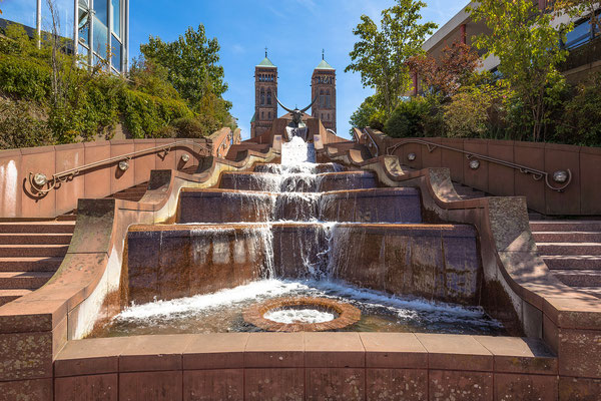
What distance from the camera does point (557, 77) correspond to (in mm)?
11047

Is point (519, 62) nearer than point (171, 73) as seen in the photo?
Yes

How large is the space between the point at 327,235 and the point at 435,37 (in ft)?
114

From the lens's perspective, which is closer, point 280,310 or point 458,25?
point 280,310

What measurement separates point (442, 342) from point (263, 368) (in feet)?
6.08

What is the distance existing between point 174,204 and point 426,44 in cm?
3660

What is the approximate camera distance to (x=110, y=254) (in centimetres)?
542

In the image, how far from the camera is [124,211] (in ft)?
20.2

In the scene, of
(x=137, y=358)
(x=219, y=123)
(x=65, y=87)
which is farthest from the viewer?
(x=219, y=123)

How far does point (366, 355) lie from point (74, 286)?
3.88 m

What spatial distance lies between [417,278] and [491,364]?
9.74 feet

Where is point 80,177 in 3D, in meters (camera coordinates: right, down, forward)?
(-6.48, -0.66, 9.81)

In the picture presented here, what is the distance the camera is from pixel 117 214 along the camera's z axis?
5828 mm

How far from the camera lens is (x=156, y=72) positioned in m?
24.0

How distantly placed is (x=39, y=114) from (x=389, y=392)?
48.0ft

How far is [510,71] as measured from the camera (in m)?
11.7

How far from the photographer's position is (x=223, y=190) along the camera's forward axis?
8773mm

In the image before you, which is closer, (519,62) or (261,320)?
(261,320)

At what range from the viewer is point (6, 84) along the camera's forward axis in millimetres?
11664

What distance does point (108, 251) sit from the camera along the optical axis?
5.34m

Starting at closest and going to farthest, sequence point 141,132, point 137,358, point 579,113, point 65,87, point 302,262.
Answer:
point 137,358
point 302,262
point 579,113
point 65,87
point 141,132

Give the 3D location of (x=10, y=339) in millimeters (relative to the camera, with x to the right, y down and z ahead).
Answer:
(-2820, 1349, 3238)

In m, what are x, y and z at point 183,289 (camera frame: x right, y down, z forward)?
(-2.16, 1.64, 6.17)
